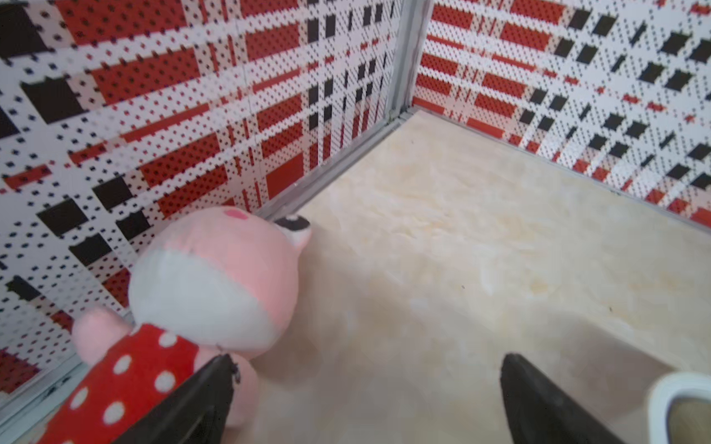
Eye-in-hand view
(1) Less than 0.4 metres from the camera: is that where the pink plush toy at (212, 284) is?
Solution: yes
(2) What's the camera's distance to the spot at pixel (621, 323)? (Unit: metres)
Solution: about 0.260 metres
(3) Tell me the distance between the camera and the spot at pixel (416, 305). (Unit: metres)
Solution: about 0.250 metres
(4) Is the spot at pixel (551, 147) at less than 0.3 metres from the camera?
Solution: no
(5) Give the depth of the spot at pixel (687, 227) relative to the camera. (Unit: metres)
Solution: about 0.368 metres
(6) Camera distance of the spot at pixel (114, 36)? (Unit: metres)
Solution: about 0.171 metres
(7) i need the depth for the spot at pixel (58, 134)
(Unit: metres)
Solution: about 0.172 metres
